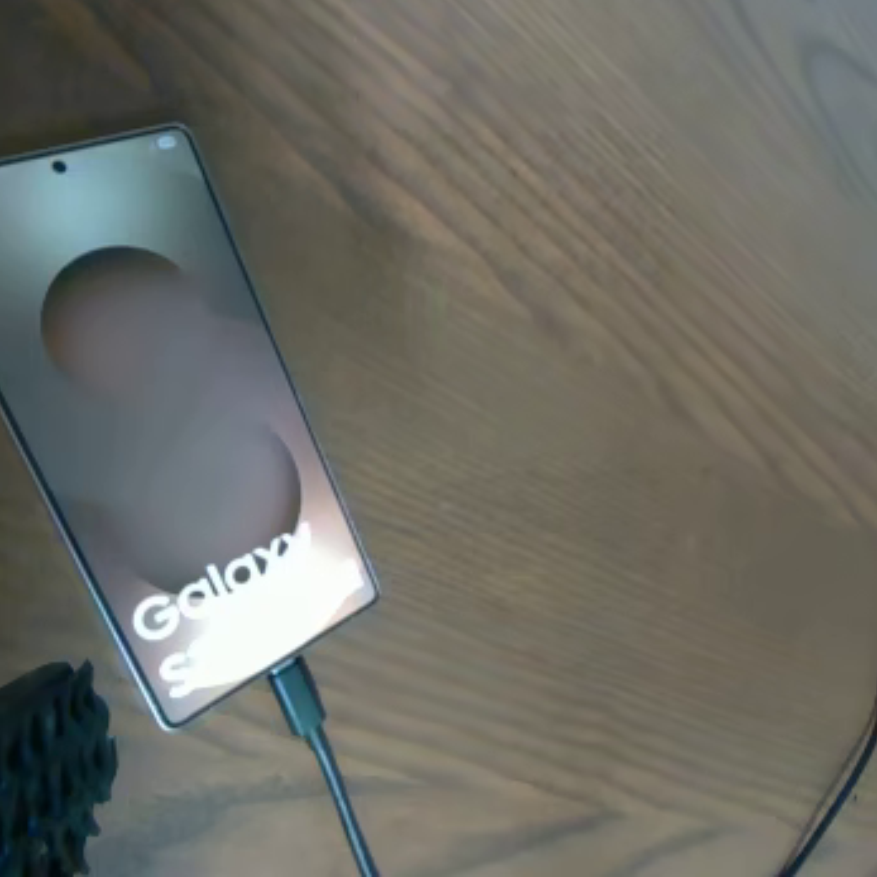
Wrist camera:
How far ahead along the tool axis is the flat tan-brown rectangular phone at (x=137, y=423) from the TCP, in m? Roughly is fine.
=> 0.14 metres
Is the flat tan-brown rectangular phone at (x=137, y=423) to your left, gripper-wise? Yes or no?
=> Yes
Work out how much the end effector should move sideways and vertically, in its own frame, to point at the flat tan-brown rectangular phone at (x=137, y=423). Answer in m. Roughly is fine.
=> Left 0.11 metres, then down 0.03 metres
